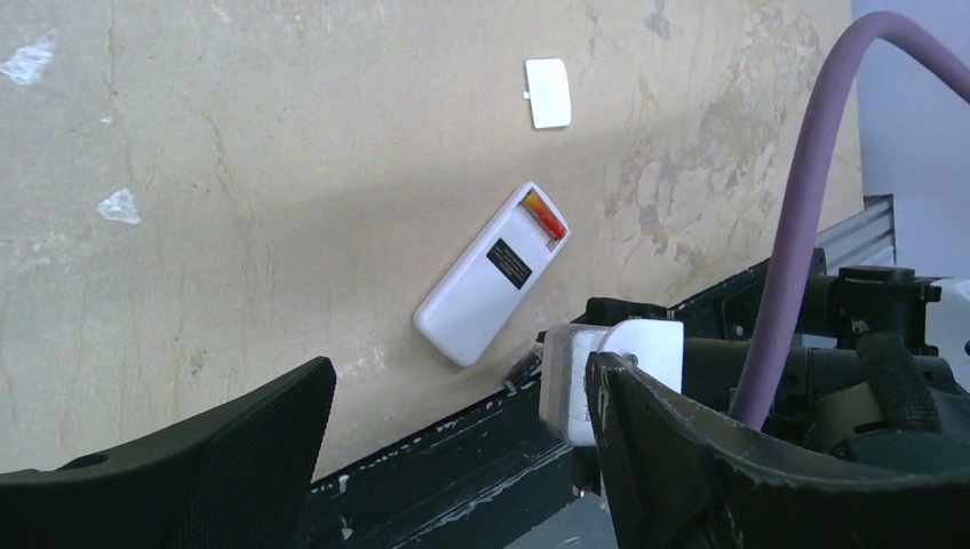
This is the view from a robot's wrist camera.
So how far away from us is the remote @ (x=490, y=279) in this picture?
About 330 millimetres
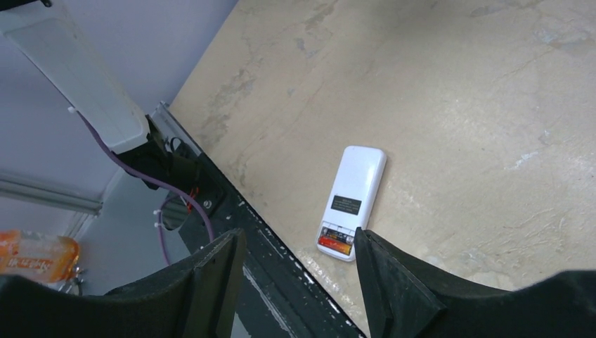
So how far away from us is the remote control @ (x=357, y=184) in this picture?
About 354 millimetres
